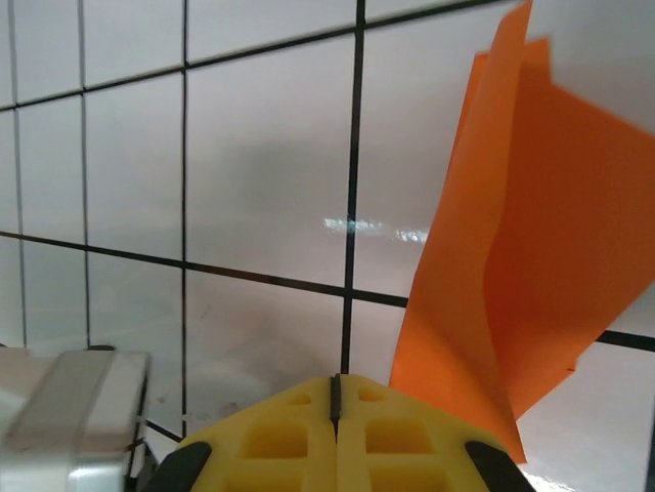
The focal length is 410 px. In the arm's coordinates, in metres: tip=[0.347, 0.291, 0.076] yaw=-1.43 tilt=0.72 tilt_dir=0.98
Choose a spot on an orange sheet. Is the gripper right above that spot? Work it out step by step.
Orange sheet: pixel (539, 246)
Where the gripper would land: (422, 348)
Gap right in the picture: about 0.037 m
Gap up in the picture: about 0.034 m
Picture right, in the arm's axes = (cos(yaw), sin(yaw)) = (cos(-1.43), sin(-1.43)) = (0.140, -0.990)
Picture up, in the arm's axes = (-sin(yaw), cos(yaw)) = (0.990, 0.140)
Move = gap right * picture right + gap up * picture up = 0.037 * (0.140, -0.990) + 0.034 * (0.990, 0.140) = (0.039, -0.032) m
Goal = tip + move = (0.347, 0.291) + (0.039, -0.032) = (0.386, 0.259) m
Distance to move = sqrt(0.039^2 + (-0.032)^2) = 0.050 m
Lined up (within 0.02 m)? 0.050 >= 0.02, so no
